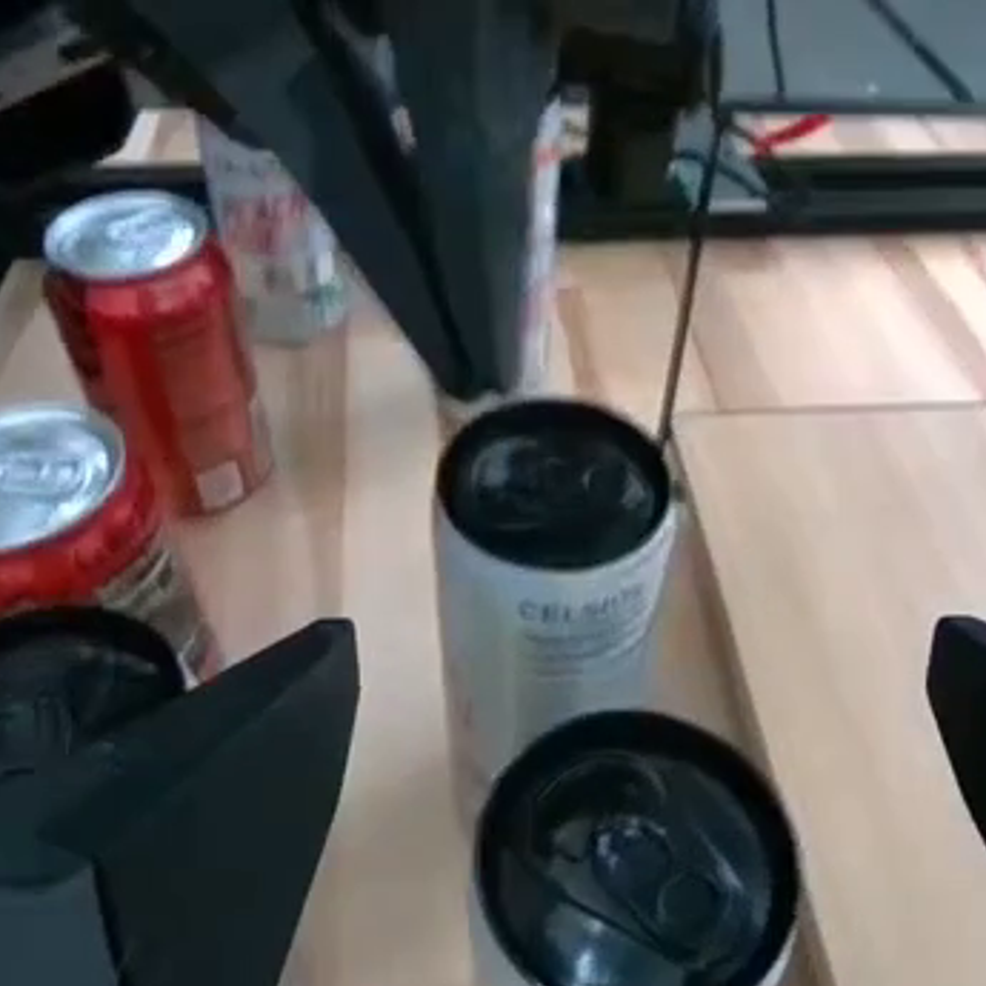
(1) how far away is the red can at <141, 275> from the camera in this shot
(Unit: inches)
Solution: 12.4 in
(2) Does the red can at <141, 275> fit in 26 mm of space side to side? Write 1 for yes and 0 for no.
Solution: 0
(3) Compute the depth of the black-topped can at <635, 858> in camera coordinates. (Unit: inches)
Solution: 6.0 in
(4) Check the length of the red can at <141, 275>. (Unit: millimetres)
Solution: 128 mm
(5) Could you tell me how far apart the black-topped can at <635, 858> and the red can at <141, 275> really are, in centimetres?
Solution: 26.6 cm
